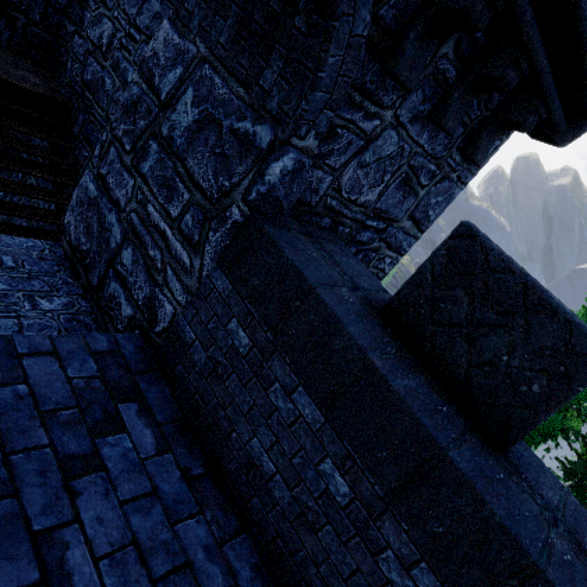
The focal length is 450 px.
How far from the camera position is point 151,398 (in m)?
3.83

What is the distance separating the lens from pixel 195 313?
3.93 m

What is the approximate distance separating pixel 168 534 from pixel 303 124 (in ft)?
9.87

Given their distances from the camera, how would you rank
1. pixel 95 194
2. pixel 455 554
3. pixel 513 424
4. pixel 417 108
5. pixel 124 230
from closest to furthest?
1. pixel 455 554
2. pixel 513 424
3. pixel 417 108
4. pixel 124 230
5. pixel 95 194

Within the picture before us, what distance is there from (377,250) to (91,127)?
19.6 feet

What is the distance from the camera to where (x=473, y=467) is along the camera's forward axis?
99.2 inches

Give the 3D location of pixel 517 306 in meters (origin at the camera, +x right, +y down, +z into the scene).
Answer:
(1.52, 0.08, 2.88)

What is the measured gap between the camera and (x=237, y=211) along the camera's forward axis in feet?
12.0

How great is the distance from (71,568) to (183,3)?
4491mm

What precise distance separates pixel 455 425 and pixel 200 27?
391 centimetres

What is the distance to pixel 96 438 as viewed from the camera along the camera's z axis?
3.28 m

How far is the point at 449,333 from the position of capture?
124 inches

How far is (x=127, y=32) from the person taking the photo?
786 centimetres

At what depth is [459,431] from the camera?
2.78 meters

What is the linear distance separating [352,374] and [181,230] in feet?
6.82

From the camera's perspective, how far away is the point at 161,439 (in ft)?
11.8

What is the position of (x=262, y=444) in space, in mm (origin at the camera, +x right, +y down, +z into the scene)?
(-217, 1133, 3371)

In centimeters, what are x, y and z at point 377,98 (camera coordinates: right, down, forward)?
(70, -160, 365)

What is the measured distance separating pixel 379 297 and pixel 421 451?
1572 mm

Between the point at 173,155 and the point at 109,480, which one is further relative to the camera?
the point at 173,155

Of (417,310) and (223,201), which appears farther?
(223,201)

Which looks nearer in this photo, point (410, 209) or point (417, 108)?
point (417, 108)

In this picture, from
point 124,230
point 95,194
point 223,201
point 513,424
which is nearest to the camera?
point 513,424
